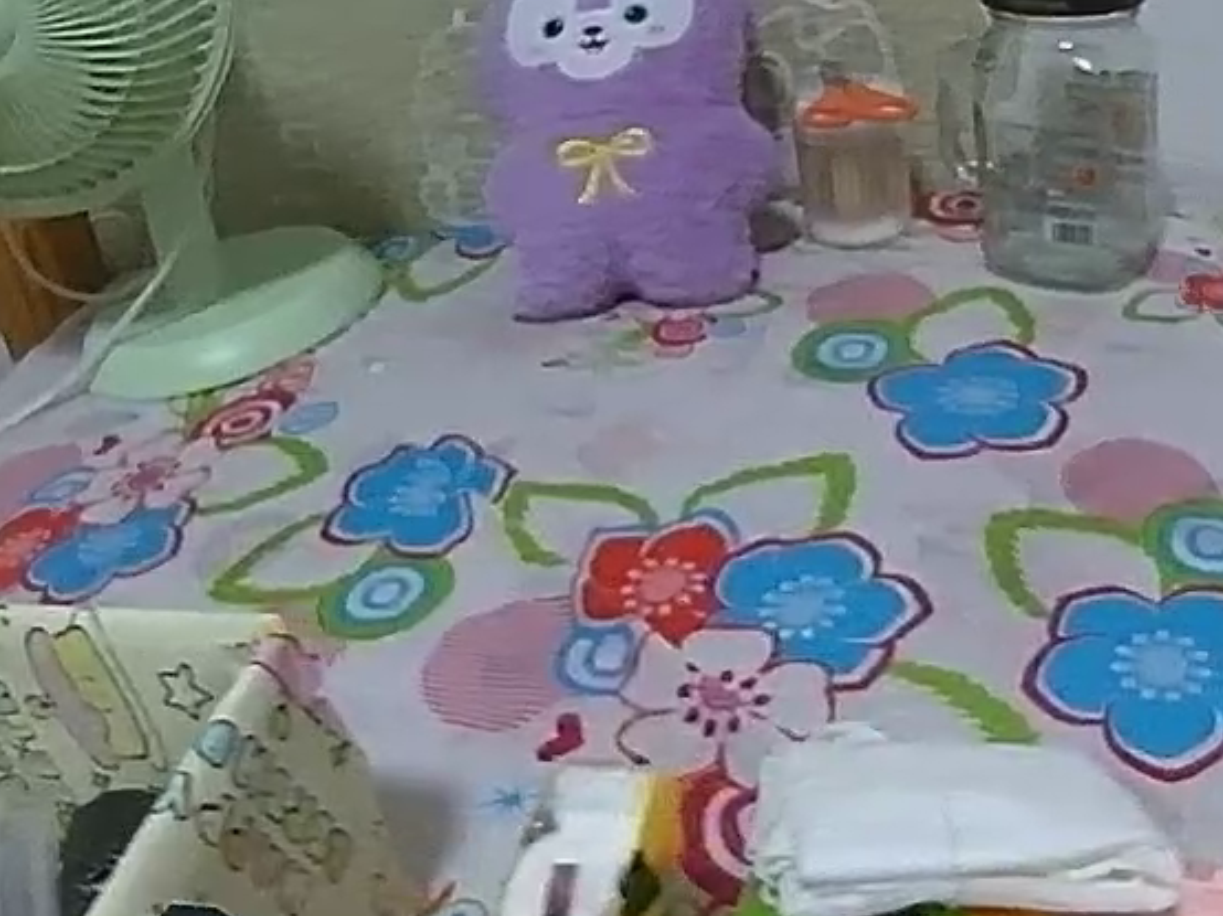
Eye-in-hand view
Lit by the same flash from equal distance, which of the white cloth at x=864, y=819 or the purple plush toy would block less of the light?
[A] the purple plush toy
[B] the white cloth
B
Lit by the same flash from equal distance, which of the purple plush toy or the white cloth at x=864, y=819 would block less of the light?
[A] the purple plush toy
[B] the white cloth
B
